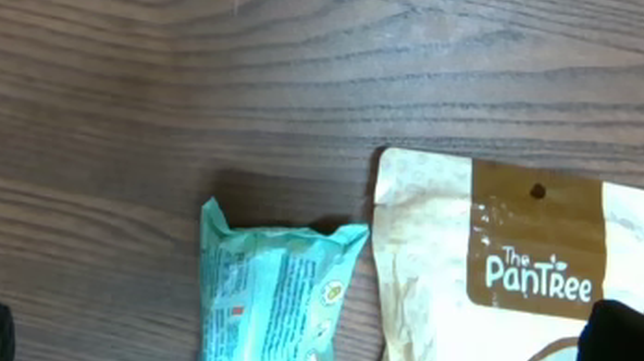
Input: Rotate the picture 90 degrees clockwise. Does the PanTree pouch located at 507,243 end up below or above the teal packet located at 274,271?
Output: below
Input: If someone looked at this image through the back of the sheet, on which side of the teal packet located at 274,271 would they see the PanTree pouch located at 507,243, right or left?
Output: left
